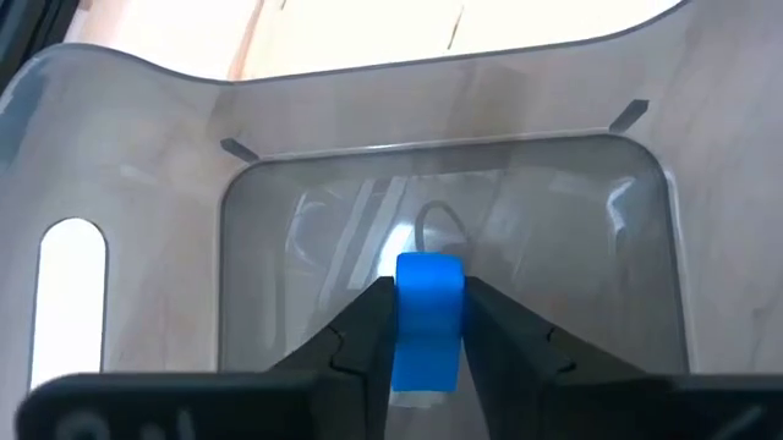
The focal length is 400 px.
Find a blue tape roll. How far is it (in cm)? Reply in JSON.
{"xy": [427, 314], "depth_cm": 9.9}
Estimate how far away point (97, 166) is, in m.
0.11
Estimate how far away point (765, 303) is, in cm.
13.2
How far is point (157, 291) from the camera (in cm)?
13.5
